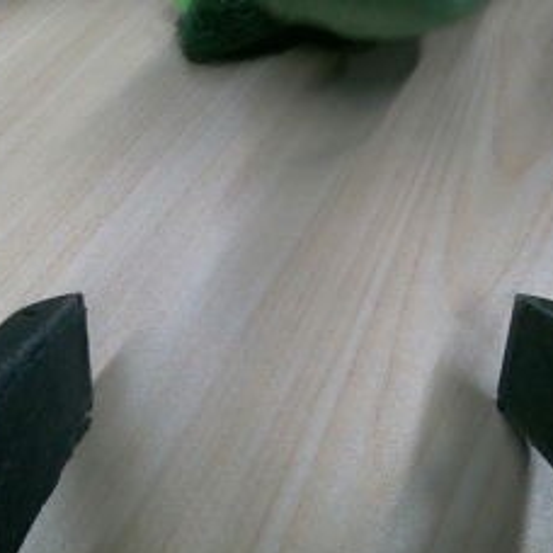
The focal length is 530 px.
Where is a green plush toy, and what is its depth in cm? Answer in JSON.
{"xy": [229, 30], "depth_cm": 14.2}
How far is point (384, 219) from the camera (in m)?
0.124
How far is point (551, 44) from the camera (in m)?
0.153
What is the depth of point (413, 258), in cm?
11.9
